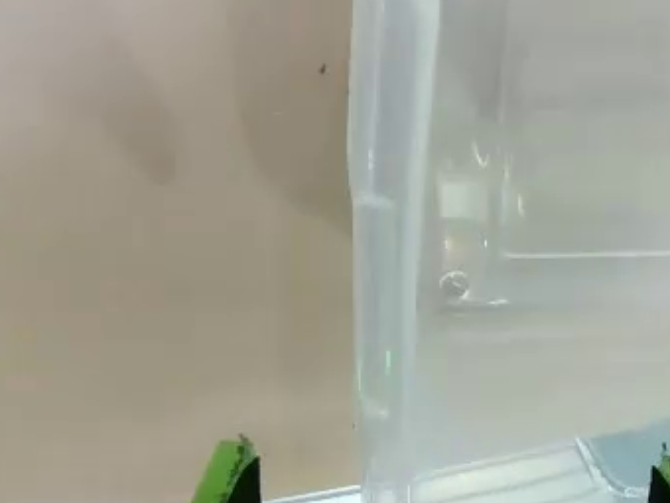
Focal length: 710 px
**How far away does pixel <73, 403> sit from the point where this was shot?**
Looking through the camera, pixel <73, 403> is about 0.228 m away.

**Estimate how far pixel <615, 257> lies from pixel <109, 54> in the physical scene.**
As the crow flies, pixel <109, 54> to pixel <615, 257> is 0.161 m.

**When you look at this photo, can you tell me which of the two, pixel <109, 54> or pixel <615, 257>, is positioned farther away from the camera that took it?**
As for pixel <109, 54> and pixel <615, 257>, the farther away is pixel <615, 257>.

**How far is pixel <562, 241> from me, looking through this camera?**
In camera coordinates, pixel <562, 241> has a depth of 0.211 m.

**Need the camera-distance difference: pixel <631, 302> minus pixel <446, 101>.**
Seen from the camera, pixel <631, 302> lies further off than pixel <446, 101> by about 0.041 m.

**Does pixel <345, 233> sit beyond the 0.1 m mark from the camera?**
Yes.

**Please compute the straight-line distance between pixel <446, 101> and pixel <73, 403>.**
The 3D distance between pixel <446, 101> and pixel <73, 403> comes to 0.154 m.

